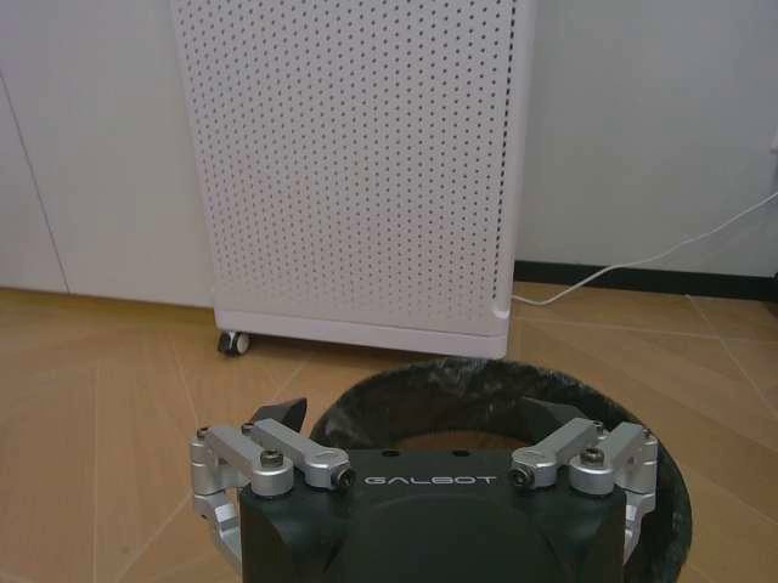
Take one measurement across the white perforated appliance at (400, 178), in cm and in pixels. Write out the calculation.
True size ≈ 53.7 cm
Endpoints: (199, 178), (520, 178)
Size in the image = 520 - 199 = 321 px
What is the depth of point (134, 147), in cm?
89.0
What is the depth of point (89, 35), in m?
0.83
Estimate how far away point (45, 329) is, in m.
1.08
